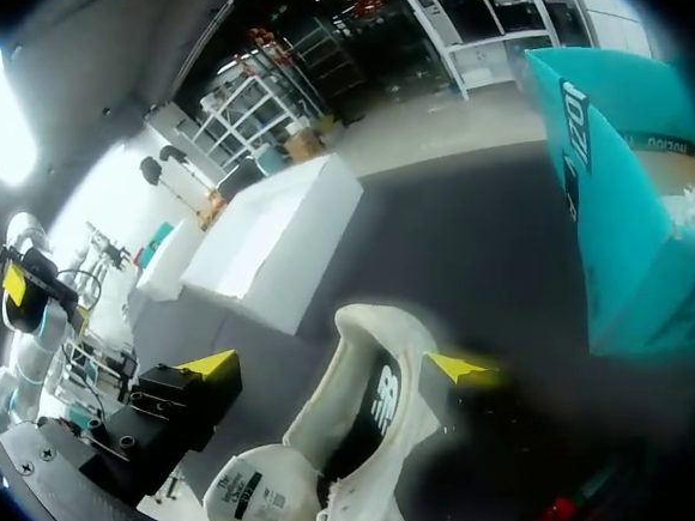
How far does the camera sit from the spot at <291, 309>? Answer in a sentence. In camera coordinates, the spot at <291, 309> has a depth of 0.342 meters.
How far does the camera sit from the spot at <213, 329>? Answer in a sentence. In camera coordinates, the spot at <213, 329> has a depth of 0.489 meters.
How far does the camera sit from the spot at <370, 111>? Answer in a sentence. In camera coordinates, the spot at <370, 111> has a depth of 3.086 meters.
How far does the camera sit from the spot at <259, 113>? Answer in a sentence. In camera coordinates, the spot at <259, 113> has a depth of 3.243 meters.
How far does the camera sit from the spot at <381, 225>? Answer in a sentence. In camera coordinates, the spot at <381, 225> has a depth of 0.377 meters.
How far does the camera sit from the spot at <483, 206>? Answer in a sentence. In camera coordinates, the spot at <483, 206> has a depth of 0.288 meters.
